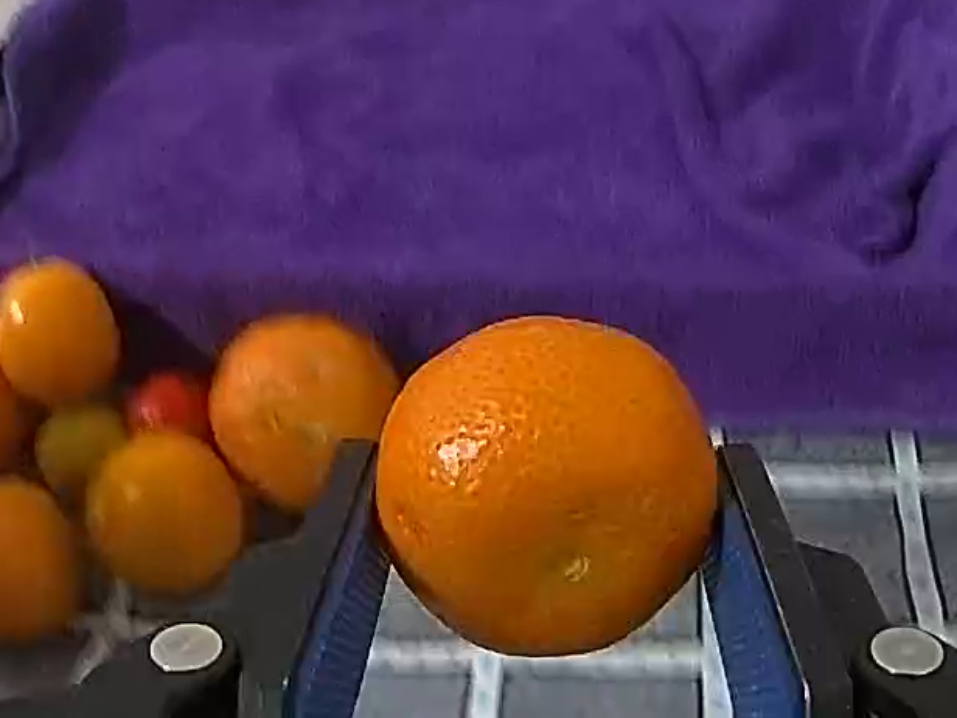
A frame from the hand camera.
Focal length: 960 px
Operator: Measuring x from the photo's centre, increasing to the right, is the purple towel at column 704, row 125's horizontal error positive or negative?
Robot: positive
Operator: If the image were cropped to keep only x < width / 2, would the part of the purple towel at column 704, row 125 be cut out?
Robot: yes
